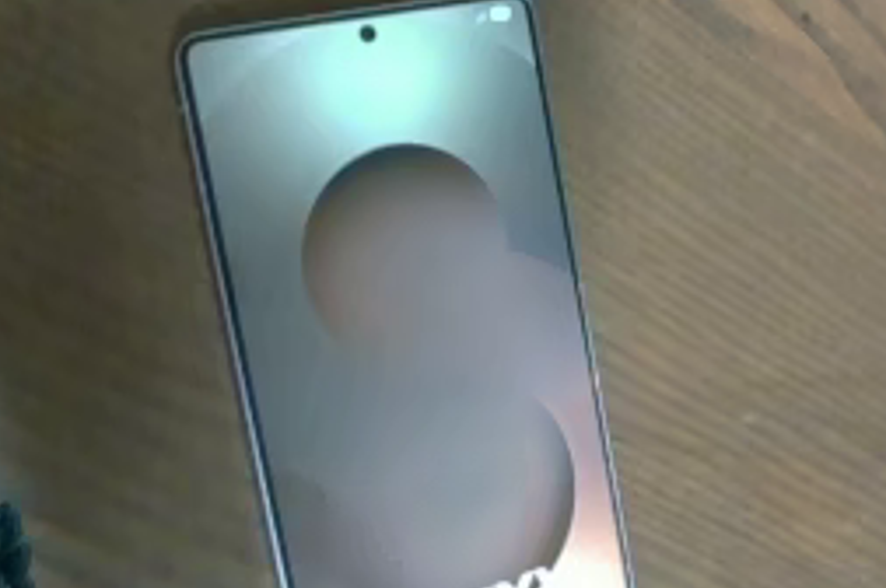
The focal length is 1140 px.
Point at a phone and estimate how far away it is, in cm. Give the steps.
Location: (372, 145)
Endpoints: (250, 426), (592, 366)
Span in pixels = sqrt((592 - 250)^2 + (426 - 366)^2) = 347 px
Physical span: about 7.5 cm
Distance from the camera = focal length * physical span / span in pixels = 1140 * 7.5 / 347 = 24.6 cm
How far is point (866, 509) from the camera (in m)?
0.31
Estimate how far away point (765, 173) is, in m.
0.29
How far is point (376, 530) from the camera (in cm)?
23.1
